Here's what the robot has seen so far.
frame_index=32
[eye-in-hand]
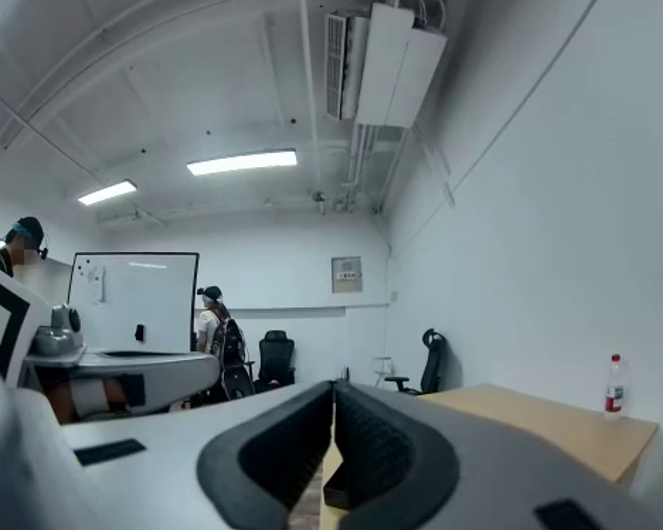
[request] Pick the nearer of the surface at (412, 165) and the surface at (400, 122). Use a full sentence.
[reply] Between the surface at (412, 165) and the surface at (400, 122), the one that comes first in depth is the surface at (400, 122).
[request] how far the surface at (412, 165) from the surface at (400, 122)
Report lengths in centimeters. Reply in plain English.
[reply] Straight-line distance, the surface at (412, 165) to the surface at (400, 122): 71 centimetres.
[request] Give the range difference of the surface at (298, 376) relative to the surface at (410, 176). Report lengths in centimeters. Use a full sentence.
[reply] Behind the surface at (410, 176), at a greater camera distance, sits the surface at (298, 376), by 56 centimetres.
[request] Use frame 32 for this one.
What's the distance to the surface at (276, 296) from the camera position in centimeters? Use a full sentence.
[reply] The estimated depth of the surface at (276, 296) from the camera is 333 centimetres.
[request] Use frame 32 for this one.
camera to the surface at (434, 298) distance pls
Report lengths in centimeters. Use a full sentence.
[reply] Seen from the camera, the surface at (434, 298) lies at a depth of 193 centimetres.
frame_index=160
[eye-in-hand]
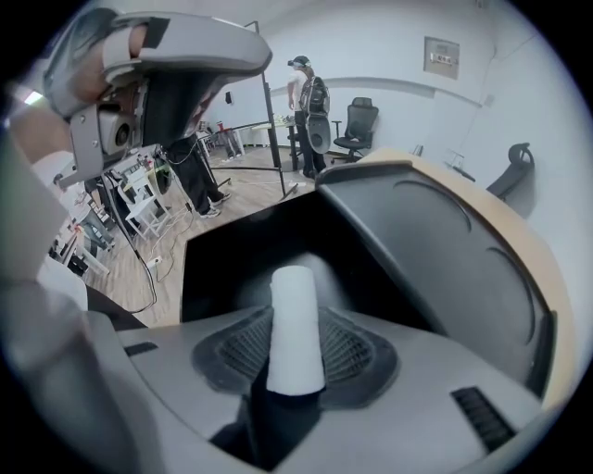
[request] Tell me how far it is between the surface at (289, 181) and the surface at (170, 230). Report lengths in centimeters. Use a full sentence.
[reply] The vector from the surface at (289, 181) to the surface at (170, 230) has a length of 192 centimetres.
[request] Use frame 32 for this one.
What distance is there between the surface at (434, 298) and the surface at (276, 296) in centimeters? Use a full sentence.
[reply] The direct distance between the surface at (434, 298) and the surface at (276, 296) works out to 235 centimetres.
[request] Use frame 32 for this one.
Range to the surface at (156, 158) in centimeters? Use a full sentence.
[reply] Along the camera's viewing axis, the surface at (156, 158) is 246 centimetres out.
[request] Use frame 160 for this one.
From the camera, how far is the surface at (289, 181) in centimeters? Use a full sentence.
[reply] The surface at (289, 181) has a depth from the camera of 214 centimetres.
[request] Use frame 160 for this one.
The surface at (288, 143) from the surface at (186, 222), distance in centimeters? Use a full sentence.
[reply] distance from the surface at (288, 143) to the surface at (186, 222) is roughly 307 centimetres
